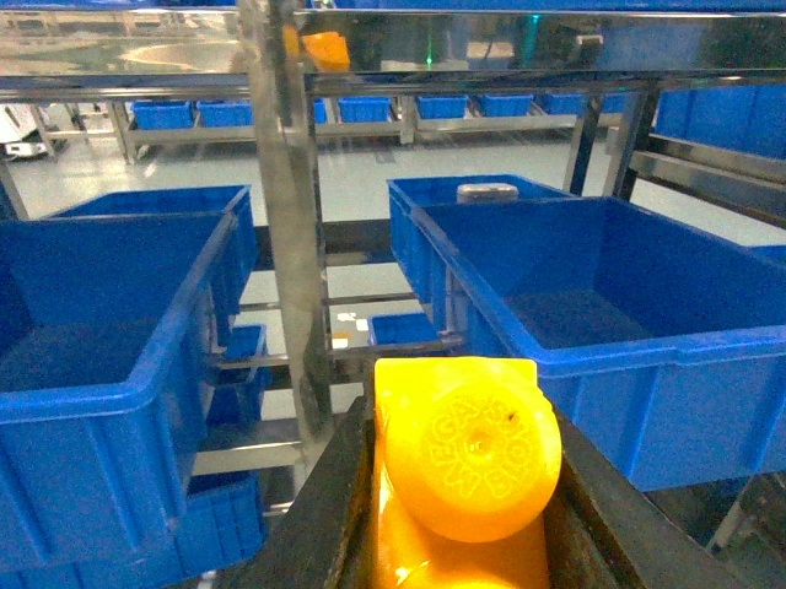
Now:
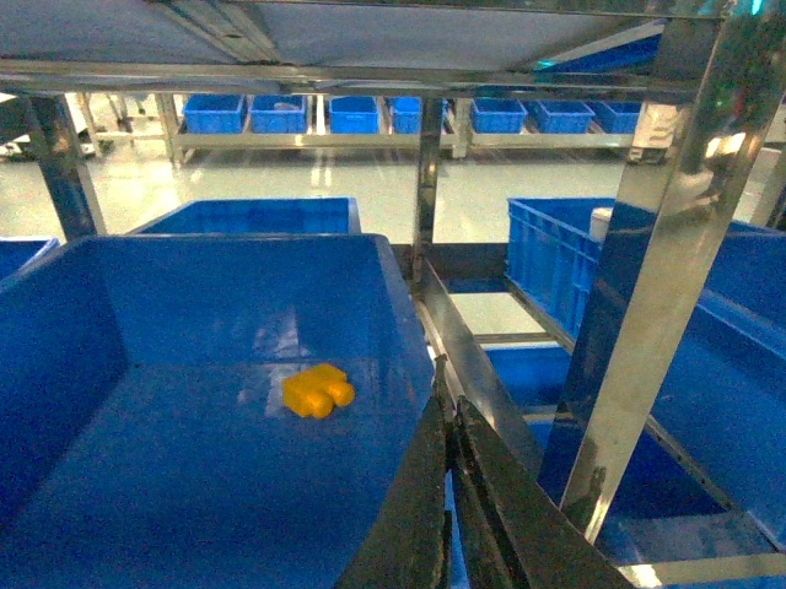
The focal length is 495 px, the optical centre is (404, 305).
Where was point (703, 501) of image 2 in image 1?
hidden
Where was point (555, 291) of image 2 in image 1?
[408, 255]
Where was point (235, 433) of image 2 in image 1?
[109, 367]
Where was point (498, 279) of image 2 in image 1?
[385, 250]
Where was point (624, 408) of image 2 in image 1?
[299, 307]
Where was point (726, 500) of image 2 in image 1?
hidden
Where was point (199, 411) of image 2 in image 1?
[84, 354]
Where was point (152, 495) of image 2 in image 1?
hidden
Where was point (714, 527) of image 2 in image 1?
hidden
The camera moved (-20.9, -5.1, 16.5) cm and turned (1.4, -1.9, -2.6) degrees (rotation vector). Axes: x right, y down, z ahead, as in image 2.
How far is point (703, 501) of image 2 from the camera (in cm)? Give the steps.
Match in image 1: hidden, so can't triangulate
Depth by eye ~ 52.0 cm
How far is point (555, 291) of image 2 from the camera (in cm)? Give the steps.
Match in image 1: (408, 255)
Lens distortion: small
With the camera's turn undone = (408, 255) rotated by (-1.4, 1.9, 2.6) degrees = (426, 268)
Parallax in x = 426 - 555 = -129 px
Pixels from centre = 426 - 404 = 22 px
Depth = (focal length * move right - pixels from centre * move ahead) / parallax = (495 * (-20.9) - 22 * 16.5) / (-129) = (-10345.5 - 363) / (-129) = -10708.5 / (-129) = 83.0 cm
